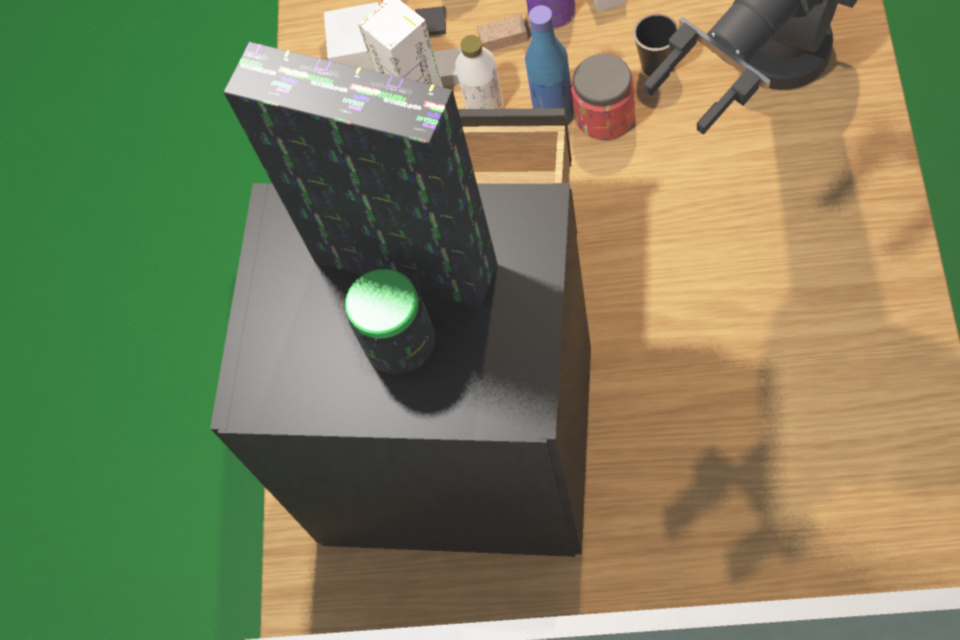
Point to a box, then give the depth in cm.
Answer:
(503, 33), 192.9 cm

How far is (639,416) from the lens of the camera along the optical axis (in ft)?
5.477

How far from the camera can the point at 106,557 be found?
2.344 meters

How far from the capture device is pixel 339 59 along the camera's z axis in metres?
1.925

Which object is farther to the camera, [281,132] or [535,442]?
[535,442]

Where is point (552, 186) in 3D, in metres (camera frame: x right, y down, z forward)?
(0.076, -0.140, 1.332)

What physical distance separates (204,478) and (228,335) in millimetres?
1143

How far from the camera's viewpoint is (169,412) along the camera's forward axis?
245.3cm

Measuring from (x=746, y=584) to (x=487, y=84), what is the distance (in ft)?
2.546

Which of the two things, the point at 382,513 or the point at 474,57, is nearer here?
the point at 382,513

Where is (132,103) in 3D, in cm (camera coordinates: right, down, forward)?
(-75.9, -47.3, 278.1)

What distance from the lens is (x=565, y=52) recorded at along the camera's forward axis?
1.752 m

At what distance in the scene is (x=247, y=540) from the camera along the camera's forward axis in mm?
2323

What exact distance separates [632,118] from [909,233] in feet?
1.373

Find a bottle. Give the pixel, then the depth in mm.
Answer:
[478,75], 1797 mm

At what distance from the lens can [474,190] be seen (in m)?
1.156

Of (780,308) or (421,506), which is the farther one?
(780,308)

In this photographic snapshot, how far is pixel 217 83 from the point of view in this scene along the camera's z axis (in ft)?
9.098

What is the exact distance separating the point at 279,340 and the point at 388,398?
13.4cm
